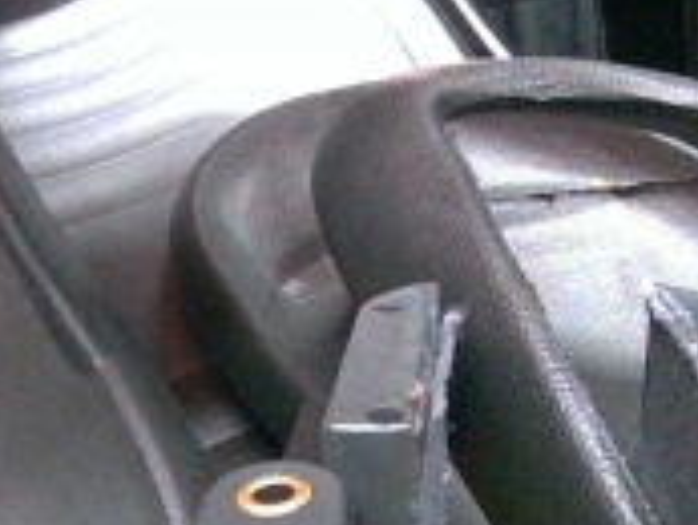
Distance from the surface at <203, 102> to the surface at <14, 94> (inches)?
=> 2.0 in
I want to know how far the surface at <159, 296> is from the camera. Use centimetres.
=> 20.1 cm
